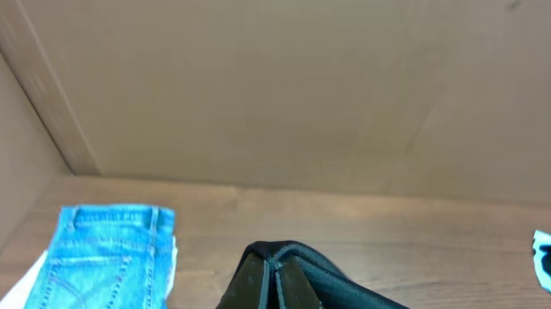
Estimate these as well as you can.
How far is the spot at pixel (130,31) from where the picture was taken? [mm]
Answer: 557 millimetres
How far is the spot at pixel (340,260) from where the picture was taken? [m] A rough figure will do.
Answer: 0.72 metres
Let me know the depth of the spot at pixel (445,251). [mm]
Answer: 768 millimetres
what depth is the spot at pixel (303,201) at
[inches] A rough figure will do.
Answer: 33 inches
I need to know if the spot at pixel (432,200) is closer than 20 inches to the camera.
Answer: no
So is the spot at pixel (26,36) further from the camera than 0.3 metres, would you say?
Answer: yes
